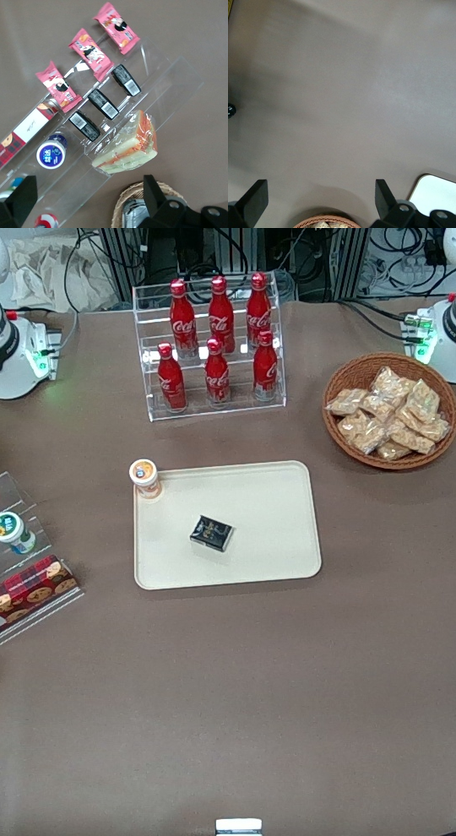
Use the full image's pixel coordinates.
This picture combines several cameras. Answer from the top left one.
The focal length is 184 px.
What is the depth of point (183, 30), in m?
0.523
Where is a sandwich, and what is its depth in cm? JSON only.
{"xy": [129, 147], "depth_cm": 29.4}
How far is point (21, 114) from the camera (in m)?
0.517
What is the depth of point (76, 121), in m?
0.384
